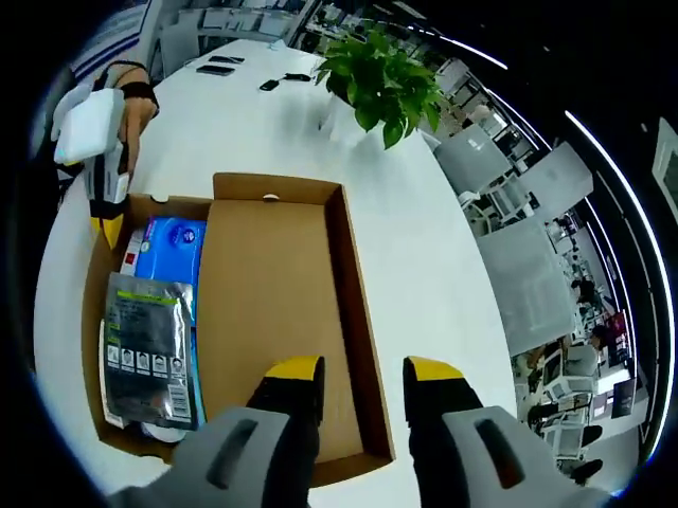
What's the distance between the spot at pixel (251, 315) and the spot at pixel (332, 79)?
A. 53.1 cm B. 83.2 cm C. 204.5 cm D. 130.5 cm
A. 53.1 cm

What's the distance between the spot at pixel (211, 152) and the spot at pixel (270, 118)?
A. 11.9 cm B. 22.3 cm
B. 22.3 cm

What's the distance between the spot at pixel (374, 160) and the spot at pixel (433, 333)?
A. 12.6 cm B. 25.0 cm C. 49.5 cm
C. 49.5 cm

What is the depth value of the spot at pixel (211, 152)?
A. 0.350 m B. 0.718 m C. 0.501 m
A. 0.350 m

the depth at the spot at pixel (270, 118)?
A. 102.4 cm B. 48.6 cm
B. 48.6 cm

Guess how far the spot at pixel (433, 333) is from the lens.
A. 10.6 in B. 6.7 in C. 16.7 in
C. 16.7 in

